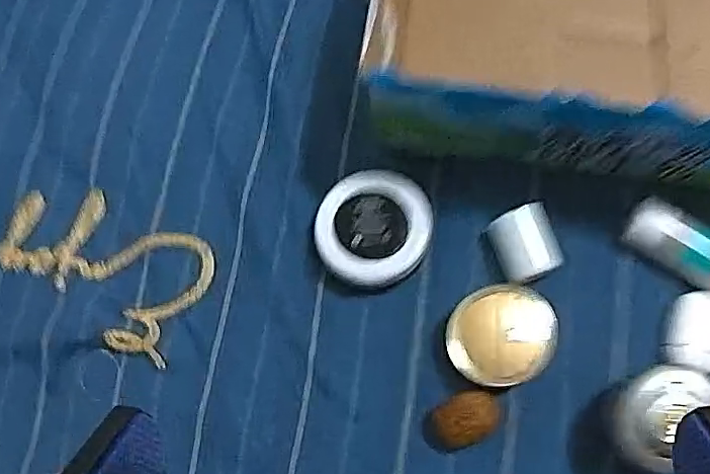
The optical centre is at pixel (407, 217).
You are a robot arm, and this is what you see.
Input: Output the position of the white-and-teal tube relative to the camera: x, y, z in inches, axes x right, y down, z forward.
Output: (7.2, 0.7, 14.5)
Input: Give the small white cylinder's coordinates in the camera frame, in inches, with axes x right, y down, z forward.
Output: (2.6, 0.4, 14.7)
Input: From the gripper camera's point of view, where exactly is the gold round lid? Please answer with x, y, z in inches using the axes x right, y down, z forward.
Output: (2.0, 2.5, 14.0)
